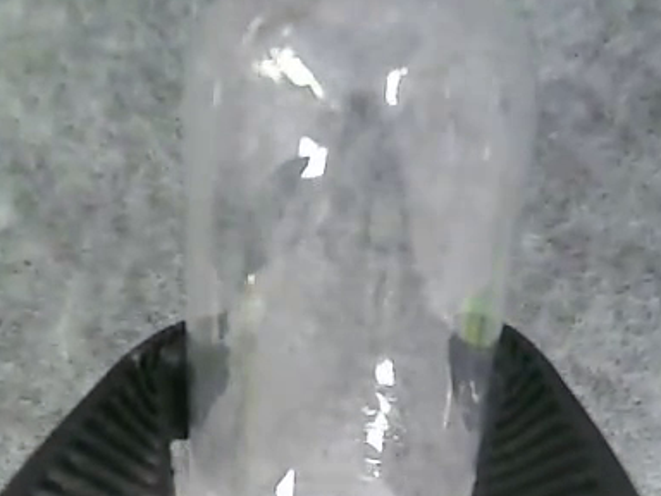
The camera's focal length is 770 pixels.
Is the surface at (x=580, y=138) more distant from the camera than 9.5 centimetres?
Yes.
